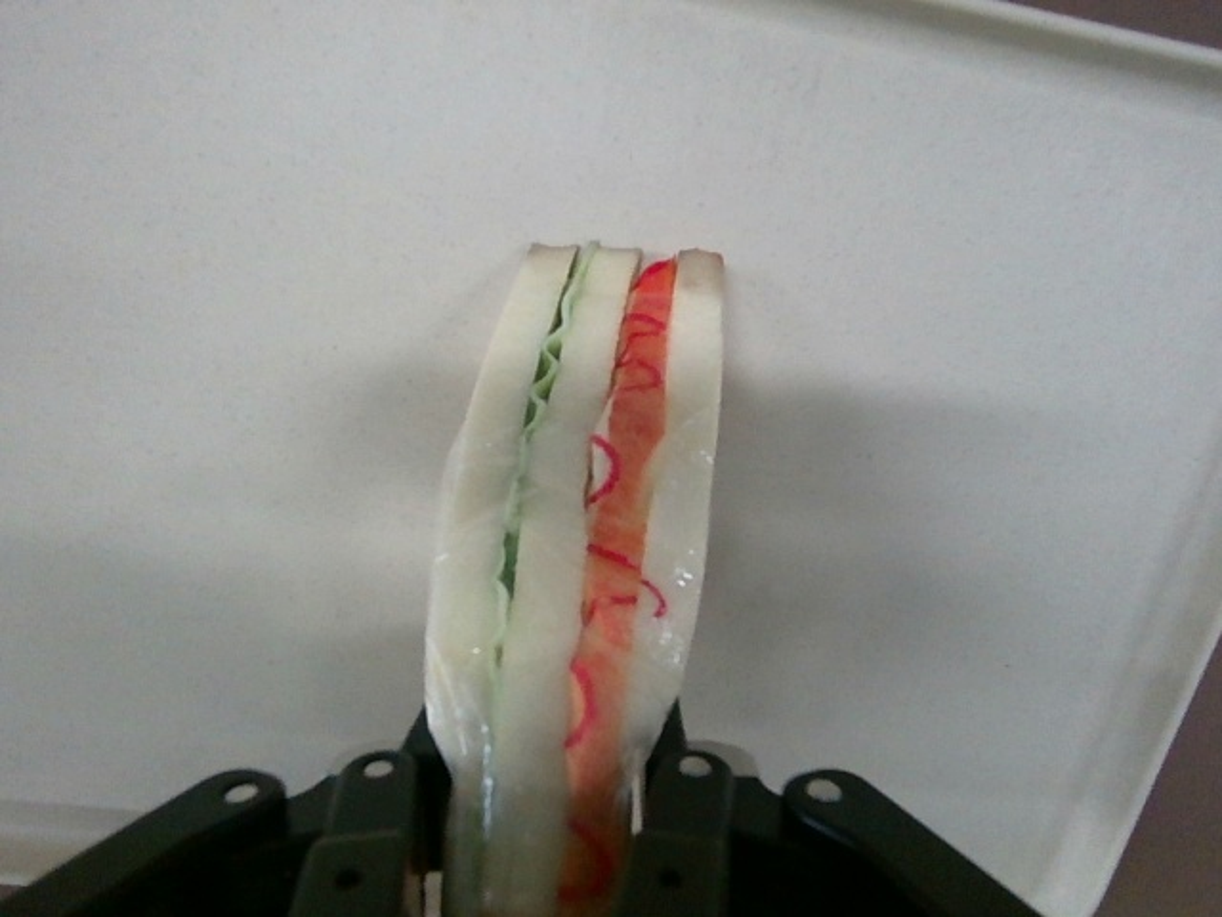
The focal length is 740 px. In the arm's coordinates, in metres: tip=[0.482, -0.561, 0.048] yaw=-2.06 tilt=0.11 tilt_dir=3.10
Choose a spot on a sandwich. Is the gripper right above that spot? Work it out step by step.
Sandwich: at (573, 574)
Spot straight below the gripper: (561, 705)
Error right in the image: about 0.004 m
Error up in the image: about 0.043 m
Image right, in the arm's axes = (cos(yaw), sin(yaw)) = (cos(-2.06), sin(-2.06)) = (-0.470, -0.883)
Image up, in the arm's axes = (-sin(yaw), cos(yaw)) = (0.883, -0.470)
Move = error right * image right + error up * image up = 0.004 * (-0.470, -0.883) + 0.043 * (0.883, -0.470) = (0.036, -0.024) m
Goal = tip + move = (0.482, -0.561) + (0.036, -0.024) = (0.518, -0.585) m
Distance to move = sqrt(0.036^2 + (-0.024)^2) = 0.043 m
Lined up (within 0.02 m)? 0.043 >= 0.02, so no
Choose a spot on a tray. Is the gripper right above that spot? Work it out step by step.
Tray: at (230, 193)
Spot straight below the gripper: (561, 705)
Error right in the image: about -0.074 m
Error up in the image: about 0.111 m
Image right, in the arm's axes = (cos(yaw), sin(yaw)) = (cos(-2.06), sin(-2.06)) = (-0.470, -0.883)
Image up, in the arm's axes = (-sin(yaw), cos(yaw)) = (0.883, -0.470)
Move = error right * image right + error up * image up = -0.074 * (-0.470, -0.883) + 0.111 * (0.883, -0.470) = (0.133, 0.013) m
Goal = tip + move = (0.482, -0.561) + (0.133, 0.013) = (0.615, -0.548) m
Distance to move = sqrt(0.133^2 + 0.013^2) = 0.134 m
Lined up (within 0.02 m)? 0.134 >= 0.02, so no
